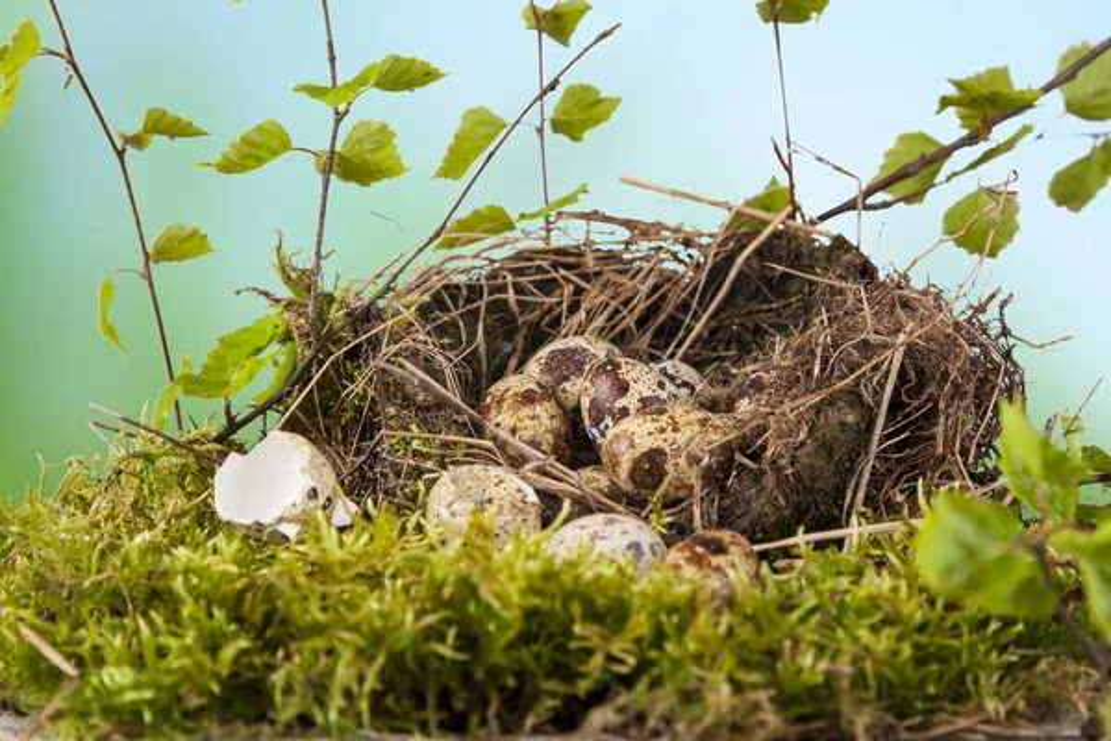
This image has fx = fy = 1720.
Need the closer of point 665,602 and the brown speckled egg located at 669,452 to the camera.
It looks like point 665,602 is nearer.
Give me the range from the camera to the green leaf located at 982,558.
Its depth is about 30.7 cm.
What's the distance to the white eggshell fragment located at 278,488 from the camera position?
40.1 cm.
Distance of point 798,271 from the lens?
Point 798,271 sits about 47.5 cm away.
